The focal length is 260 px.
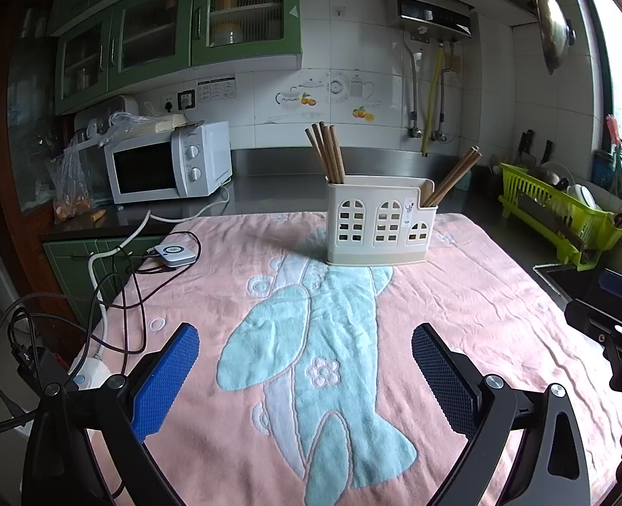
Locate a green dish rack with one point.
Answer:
(560,213)

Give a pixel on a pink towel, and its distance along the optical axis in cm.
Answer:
(453, 316), 33.7 cm

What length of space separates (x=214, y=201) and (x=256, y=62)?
0.519 metres

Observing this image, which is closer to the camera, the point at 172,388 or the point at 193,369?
the point at 172,388

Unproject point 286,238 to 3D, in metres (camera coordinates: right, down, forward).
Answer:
(-0.050, -0.029, 0.548)

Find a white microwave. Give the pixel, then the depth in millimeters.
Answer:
(166, 166), 764 millimeters

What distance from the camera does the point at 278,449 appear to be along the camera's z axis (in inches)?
7.49

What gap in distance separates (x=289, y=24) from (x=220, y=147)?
0.521 meters

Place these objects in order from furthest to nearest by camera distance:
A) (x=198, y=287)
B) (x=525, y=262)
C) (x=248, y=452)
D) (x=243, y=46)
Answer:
(x=243, y=46)
(x=525, y=262)
(x=198, y=287)
(x=248, y=452)

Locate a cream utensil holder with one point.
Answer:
(378, 224)

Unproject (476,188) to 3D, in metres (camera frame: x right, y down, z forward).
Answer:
(0.747, -0.288, 1.002)

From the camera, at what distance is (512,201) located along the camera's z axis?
2.279 ft

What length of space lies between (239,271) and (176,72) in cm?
77.1

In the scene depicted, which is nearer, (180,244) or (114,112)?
(180,244)

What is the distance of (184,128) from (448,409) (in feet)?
2.914

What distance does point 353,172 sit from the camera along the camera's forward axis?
1152mm

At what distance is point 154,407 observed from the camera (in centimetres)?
6.5

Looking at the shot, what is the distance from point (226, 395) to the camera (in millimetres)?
238

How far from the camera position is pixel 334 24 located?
2.701ft

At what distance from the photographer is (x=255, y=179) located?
1.063m

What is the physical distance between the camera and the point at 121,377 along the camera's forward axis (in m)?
0.064
